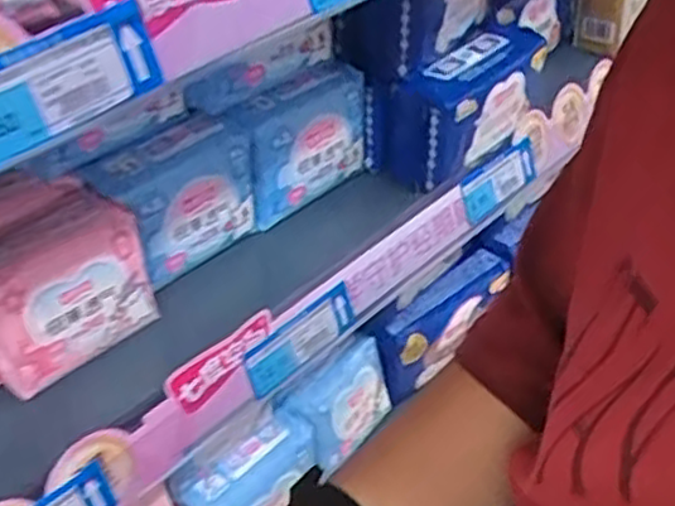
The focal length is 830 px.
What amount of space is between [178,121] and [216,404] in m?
0.194

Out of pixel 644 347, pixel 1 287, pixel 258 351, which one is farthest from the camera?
pixel 258 351

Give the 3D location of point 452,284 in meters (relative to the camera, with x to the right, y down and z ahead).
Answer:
(0.111, 0.031, 0.803)

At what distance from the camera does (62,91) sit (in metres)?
0.341

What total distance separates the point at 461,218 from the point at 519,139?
94mm

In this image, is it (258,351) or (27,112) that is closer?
(27,112)

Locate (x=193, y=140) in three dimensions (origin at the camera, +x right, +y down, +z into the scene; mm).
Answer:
(-98, -77, 563)

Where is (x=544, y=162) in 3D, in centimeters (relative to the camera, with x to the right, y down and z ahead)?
(18.5, -8.1, 74.0)

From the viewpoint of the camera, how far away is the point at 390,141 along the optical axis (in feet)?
2.184

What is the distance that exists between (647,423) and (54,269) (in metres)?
0.350

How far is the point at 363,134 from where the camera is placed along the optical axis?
651mm

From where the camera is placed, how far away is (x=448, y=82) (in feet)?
2.060

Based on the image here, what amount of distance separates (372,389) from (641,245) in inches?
18.73

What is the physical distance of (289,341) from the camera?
0.565 meters

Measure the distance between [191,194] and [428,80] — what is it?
0.218m

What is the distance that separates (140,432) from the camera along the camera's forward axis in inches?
19.36

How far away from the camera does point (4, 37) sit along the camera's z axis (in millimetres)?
319

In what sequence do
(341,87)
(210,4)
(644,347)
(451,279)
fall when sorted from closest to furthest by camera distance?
(644,347)
(210,4)
(341,87)
(451,279)

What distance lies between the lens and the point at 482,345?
0.491 m

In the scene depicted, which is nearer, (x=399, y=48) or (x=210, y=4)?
(x=210, y=4)

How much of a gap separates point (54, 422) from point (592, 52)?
0.617m

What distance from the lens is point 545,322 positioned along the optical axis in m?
0.460

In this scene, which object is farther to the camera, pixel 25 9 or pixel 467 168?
pixel 467 168
